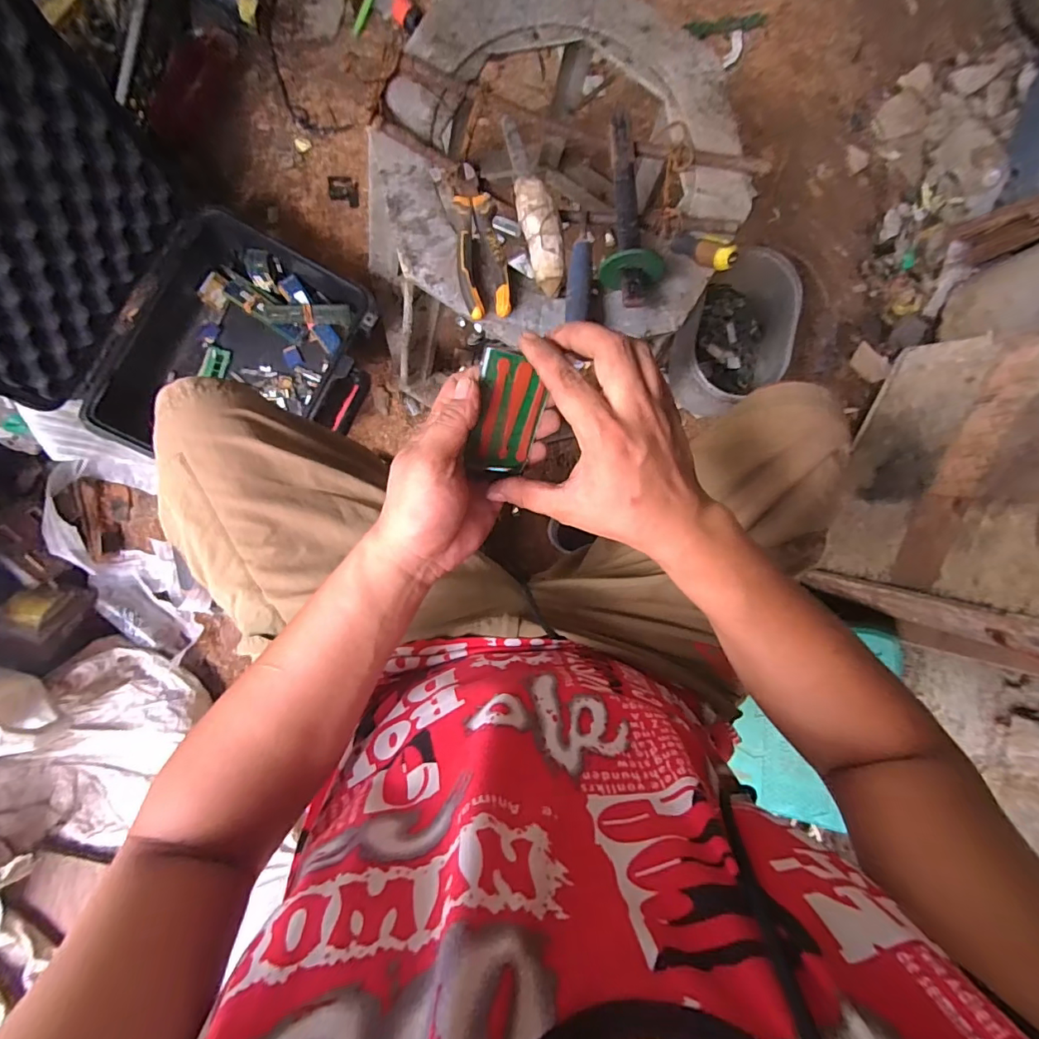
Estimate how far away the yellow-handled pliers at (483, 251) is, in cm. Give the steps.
Edges: (463, 162), (485, 317)
Real size parallel to the image plane: about 15.9 cm
Apparent size = sqrt((485 - 463)^2 + (317 - 162)^2) = 157 px
Focal length: about 480 px
Distance from the camera = focal length * real size / apparent size = 480 * 15.9 / 157 = 48.6 cm
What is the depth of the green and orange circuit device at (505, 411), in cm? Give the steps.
Edges: (518, 351), (497, 475)
Real size parallel to the image plane: about 8.1 cm
Apparent size = sqrt((518 - 497)^2 + (475 - 351)^2) = 126 px
Distance from the camera = focal length * real size / apparent size = 480 * 8.1 / 126 = 30.9 cm
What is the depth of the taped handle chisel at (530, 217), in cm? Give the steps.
Edges: (509, 116), (557, 295)
Real size parallel to the image plane: about 19.7 cm
Apparent size = sqrt((557 - 509)^2 + (295 - 116)^2) = 185 px
Distance from the camera = focal length * real size / apparent size = 480 * 19.7 / 185 = 51.1 cm
